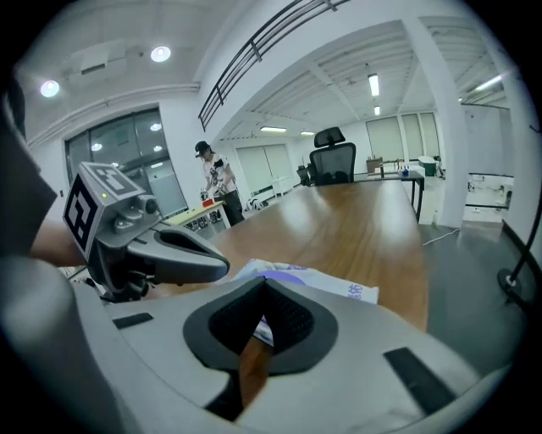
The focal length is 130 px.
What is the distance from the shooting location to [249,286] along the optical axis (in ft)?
0.291

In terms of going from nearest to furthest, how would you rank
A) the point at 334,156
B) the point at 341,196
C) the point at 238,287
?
the point at 238,287
the point at 341,196
the point at 334,156

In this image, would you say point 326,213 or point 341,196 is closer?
point 326,213

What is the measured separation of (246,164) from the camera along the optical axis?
504.3 centimetres

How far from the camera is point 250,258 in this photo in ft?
0.948

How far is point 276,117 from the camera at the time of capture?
126.81 inches

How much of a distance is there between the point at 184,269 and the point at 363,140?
21.751 feet

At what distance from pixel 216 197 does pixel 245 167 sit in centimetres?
387.5

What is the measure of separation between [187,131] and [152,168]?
1621mm

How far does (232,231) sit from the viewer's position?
0.501 meters

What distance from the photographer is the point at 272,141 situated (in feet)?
17.775

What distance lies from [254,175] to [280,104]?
312.0 cm

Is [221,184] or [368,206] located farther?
[221,184]

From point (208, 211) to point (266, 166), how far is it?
15.826 feet

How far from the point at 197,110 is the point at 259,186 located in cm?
379.8

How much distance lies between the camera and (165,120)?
9.203 feet

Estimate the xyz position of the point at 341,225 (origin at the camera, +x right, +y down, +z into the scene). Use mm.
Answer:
(186, 24, 296)

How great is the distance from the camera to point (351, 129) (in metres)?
4.294

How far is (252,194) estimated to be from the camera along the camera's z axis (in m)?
5.446

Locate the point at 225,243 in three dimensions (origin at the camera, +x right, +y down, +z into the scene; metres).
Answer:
(-0.140, 0.094, 0.409)

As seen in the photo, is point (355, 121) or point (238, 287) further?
point (355, 121)

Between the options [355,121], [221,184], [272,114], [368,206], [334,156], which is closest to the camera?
[368,206]

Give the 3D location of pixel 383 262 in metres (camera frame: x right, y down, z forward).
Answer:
(0.178, 0.073, 0.152)
